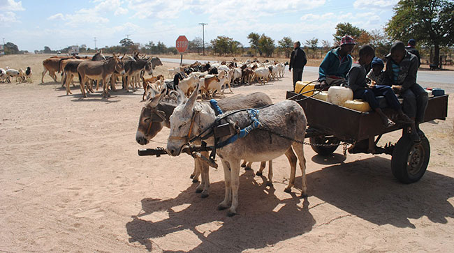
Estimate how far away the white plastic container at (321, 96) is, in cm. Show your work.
Opposite edges: (312, 96), (327, 96)
Physical size ≈ 27.7 cm
Apparent size = 327 - 312 = 15 px
Focal length ≈ 310 px
Distance from the camera = focal length * physical size / apparent size = 310 * 27.7 / 15 = 572.5 cm
